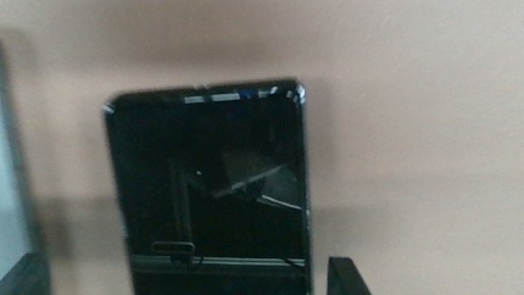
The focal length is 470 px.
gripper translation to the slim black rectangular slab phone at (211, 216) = right by 0.6 centimetres / up by 1.7 centimetres / forward by 0.4 centimetres
